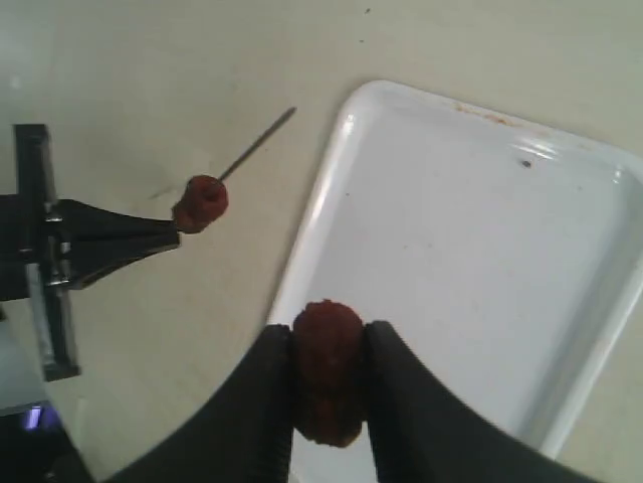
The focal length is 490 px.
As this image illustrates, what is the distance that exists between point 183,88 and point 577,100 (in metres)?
0.362

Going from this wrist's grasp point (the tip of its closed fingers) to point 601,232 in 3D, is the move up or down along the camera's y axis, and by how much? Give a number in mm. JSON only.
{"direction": "up", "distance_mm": 28}

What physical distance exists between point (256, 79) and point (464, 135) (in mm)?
199

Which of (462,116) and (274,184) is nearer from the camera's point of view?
(462,116)

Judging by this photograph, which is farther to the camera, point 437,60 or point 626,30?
point 437,60

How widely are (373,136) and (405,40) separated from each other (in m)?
0.062

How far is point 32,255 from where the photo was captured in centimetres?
26.3

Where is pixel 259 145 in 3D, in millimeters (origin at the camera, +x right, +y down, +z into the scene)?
(-49, -62, 401)

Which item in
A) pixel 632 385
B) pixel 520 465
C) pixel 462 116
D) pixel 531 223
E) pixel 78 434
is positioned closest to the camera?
pixel 520 465

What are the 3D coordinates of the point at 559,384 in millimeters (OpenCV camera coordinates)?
(112, 77, 235)

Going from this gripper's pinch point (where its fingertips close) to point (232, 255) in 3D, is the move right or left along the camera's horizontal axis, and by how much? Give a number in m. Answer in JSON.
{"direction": "left", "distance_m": 0.075}

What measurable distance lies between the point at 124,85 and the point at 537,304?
50.6cm

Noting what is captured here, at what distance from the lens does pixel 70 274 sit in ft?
0.872

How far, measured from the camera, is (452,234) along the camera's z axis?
10.92 inches

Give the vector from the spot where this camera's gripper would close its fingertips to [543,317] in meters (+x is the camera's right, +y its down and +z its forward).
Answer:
(0.107, 0.013, 0.122)

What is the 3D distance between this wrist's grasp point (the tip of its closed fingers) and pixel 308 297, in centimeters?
23.0

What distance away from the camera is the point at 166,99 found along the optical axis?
0.506 metres

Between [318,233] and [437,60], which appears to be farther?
[318,233]

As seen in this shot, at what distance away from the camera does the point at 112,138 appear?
1.929 feet

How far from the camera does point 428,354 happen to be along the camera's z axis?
282 mm

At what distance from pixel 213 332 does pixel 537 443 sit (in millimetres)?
273

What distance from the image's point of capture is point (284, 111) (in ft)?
1.255

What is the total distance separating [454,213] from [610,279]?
3.23 inches

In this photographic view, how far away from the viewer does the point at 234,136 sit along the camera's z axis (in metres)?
0.425

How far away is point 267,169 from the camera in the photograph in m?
0.392

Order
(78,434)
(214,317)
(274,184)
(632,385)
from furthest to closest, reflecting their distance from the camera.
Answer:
(78,434)
(214,317)
(274,184)
(632,385)

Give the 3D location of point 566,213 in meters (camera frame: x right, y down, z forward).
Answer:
(0.118, -0.004, 0.239)
